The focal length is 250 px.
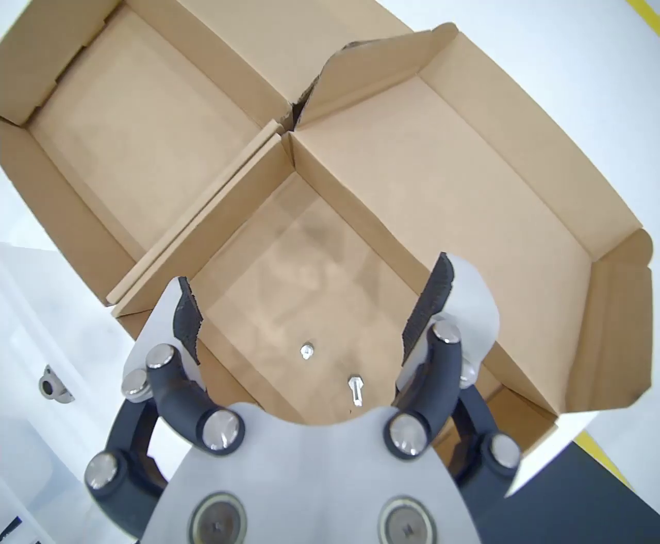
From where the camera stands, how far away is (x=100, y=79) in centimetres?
25.8

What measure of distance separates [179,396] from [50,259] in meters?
0.350

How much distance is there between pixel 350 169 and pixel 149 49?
0.273m

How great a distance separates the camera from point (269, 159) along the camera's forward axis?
0.198 m

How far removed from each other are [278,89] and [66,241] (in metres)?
0.235

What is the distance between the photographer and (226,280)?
26.0cm

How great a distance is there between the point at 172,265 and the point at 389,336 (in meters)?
0.212

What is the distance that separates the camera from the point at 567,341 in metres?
0.200

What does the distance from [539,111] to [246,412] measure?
0.381 m

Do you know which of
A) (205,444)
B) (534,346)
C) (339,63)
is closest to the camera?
(205,444)

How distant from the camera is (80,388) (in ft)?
0.928

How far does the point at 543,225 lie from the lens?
9.75 inches

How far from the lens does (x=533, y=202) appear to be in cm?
25.6

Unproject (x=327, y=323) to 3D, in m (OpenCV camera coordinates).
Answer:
(0.008, 0.061, 0.252)

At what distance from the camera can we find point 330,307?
25.1 cm

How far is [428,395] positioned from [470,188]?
22.0 cm

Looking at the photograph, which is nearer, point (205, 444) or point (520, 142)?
point (205, 444)

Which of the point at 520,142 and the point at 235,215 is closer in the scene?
the point at 235,215

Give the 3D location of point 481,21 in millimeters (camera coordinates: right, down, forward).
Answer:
(228, -337, 309)

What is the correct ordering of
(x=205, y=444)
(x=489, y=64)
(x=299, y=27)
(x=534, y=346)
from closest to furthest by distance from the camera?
(x=205, y=444) → (x=534, y=346) → (x=299, y=27) → (x=489, y=64)

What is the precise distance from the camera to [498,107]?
0.257 metres

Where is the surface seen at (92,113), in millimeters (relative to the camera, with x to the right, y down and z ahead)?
(-251, -168, 260)

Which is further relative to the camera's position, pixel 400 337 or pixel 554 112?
pixel 554 112
